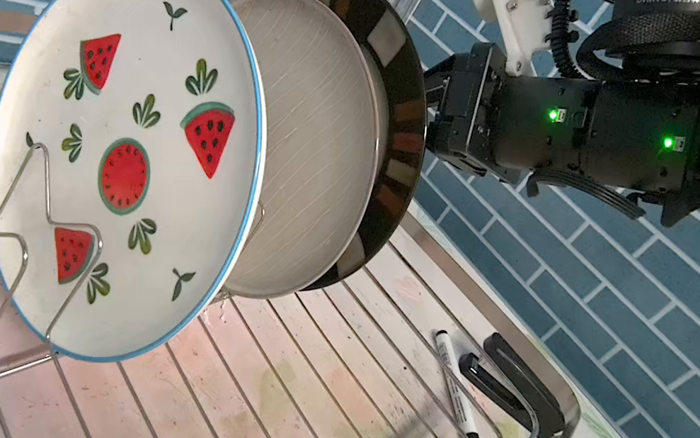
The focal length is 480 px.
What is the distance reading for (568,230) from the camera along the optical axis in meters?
0.639

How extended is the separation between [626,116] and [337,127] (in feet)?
0.533

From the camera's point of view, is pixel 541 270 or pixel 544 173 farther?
pixel 541 270

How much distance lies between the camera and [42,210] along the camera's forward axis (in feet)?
0.947

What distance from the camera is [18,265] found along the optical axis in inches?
11.21

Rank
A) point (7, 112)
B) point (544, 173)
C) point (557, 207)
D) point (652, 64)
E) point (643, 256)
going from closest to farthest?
point (652, 64) → point (544, 173) → point (7, 112) → point (643, 256) → point (557, 207)

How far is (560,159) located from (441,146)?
65 millimetres

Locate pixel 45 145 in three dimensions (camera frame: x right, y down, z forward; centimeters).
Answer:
(-19.4, -4.4, 29.4)

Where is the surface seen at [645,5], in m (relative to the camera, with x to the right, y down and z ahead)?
(0.143, -0.097, 0.232)

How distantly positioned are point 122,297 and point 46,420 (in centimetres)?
7.6

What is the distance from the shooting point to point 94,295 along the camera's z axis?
26.4 cm

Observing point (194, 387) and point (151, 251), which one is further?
point (194, 387)

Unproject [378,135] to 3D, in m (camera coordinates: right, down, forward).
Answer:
(0.017, -0.049, 0.301)

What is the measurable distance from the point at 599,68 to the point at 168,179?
0.241 metres

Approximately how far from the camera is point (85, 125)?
0.281m

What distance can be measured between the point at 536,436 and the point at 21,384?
42.2 cm

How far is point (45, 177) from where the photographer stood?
0.291m

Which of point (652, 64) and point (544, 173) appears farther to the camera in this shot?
point (544, 173)

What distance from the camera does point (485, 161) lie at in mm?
288

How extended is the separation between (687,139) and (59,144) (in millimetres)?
344

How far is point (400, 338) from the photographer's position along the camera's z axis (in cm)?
46.4

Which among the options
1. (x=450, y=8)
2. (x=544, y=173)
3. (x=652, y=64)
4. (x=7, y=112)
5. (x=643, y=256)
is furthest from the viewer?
(x=450, y=8)

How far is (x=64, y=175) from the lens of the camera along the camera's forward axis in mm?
285
